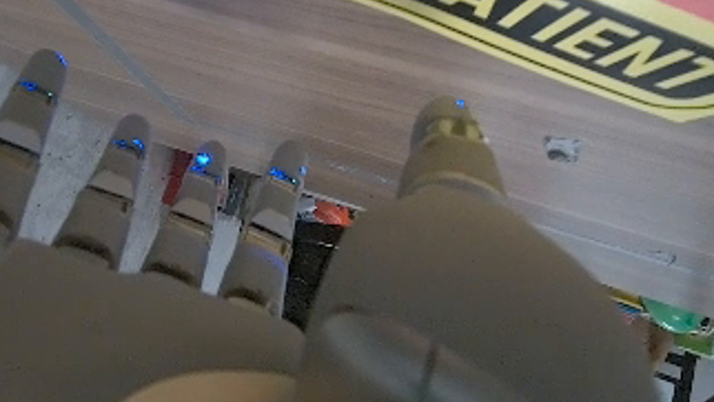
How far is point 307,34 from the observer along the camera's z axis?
0.23 m

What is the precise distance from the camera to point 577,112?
244mm

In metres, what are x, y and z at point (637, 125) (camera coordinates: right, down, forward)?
(0.122, -0.032, 0.242)

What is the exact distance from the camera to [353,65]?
0.849 feet

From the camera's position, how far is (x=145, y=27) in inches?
11.52

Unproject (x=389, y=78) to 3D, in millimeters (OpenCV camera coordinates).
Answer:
(15, -60, 264)

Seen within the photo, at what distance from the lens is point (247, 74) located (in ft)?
1.08

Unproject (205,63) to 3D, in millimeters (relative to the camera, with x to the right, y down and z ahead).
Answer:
(-109, -91, 332)

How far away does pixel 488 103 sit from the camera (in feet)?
0.86

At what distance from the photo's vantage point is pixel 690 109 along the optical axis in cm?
21.2

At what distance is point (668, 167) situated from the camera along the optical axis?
283 millimetres

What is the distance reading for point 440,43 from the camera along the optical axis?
209 mm
